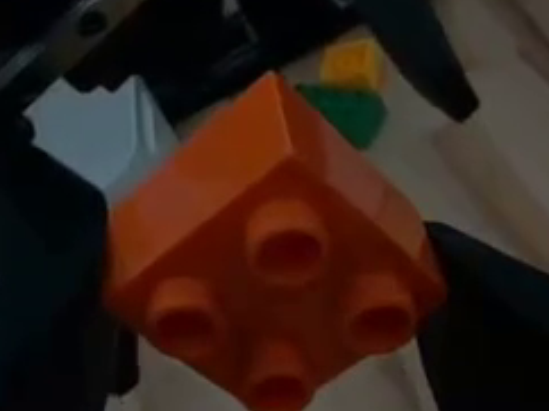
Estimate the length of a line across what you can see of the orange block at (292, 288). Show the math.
Physical size ≈ 3.5 cm
Opposite edges: (164, 159), (364, 360)
Size in pixels = √((364 - 164)² + (360 - 159)²) = 284 px
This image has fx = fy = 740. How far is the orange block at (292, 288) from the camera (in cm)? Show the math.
Depth = focal length · physical size / size in pixels = 740 · 3.5 / 284 = 9.1 cm
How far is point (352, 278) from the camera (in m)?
0.087
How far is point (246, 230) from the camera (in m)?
0.084
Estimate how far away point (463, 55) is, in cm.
46.0
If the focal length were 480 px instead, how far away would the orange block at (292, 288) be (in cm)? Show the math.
Depth = focal length · physical size / size in pixels = 480 · 3.5 / 284 = 5.9 cm
